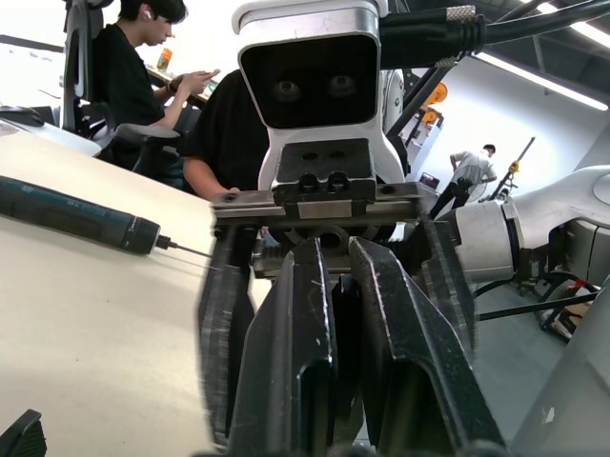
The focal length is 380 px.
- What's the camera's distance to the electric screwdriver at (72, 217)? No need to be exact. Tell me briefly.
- Around 39 cm.
